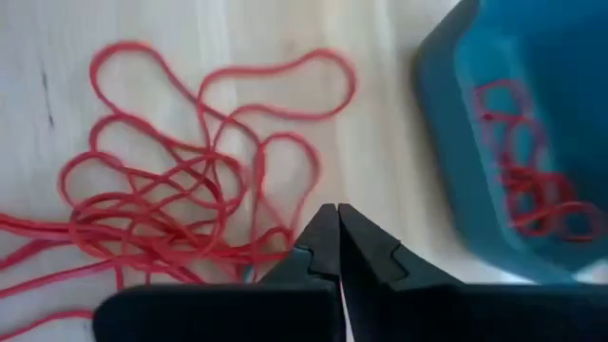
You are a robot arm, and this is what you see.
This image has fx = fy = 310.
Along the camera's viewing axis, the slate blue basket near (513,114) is 7.7 inches out.
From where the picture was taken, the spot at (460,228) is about 6.8 inches away.
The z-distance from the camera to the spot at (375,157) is 6.6 inches.
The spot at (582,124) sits 7.3 inches from the camera.
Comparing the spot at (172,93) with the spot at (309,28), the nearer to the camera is the spot at (172,93).
